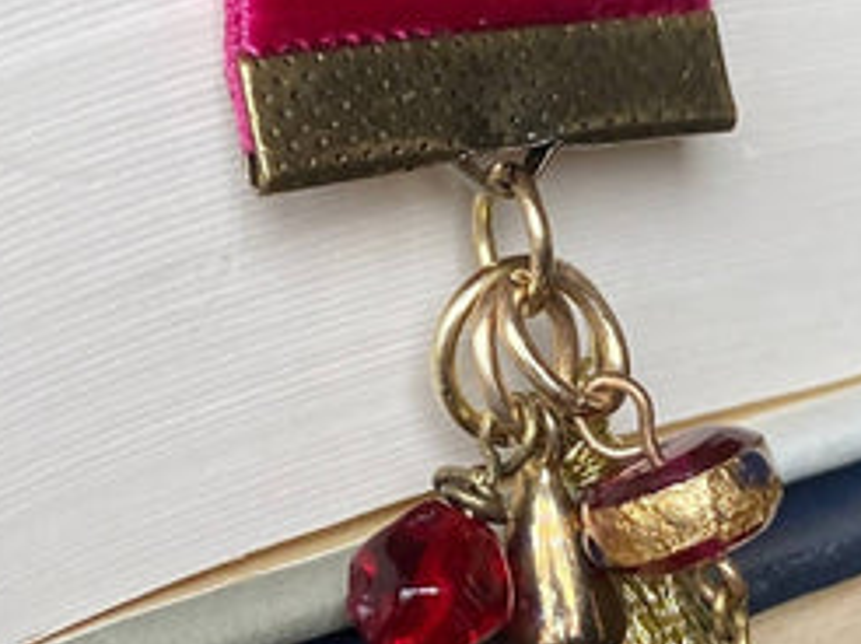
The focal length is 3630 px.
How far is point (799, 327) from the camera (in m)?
0.205
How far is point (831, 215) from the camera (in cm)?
20.4
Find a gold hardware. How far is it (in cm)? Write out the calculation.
Position in the image: (481, 96)
Edges: (250, 120), (722, 68)
Apparent size = √((722 − 250)² + (120 − 68)²) = 475 px
Real size ≈ 2.3 cm
Distance = focal length × real size ÷ apparent size = 3630 × 2.3 ÷ 475 = 17.6 cm
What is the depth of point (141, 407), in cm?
18.1
